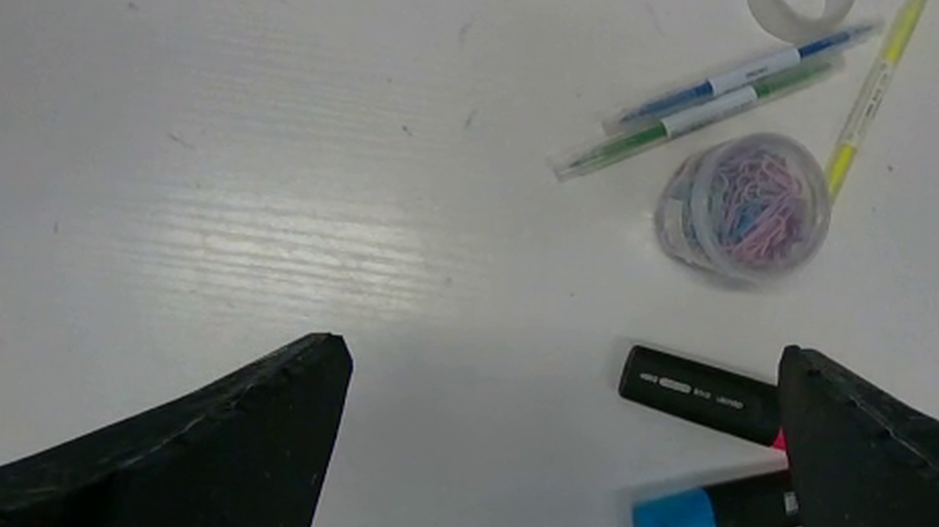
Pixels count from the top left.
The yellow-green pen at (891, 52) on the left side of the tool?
No
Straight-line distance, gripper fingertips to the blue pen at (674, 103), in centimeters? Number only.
24.3
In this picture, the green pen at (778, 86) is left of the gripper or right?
right
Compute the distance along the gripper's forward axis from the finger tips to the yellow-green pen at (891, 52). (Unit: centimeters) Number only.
25.6
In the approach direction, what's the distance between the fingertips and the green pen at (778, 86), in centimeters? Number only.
22.9
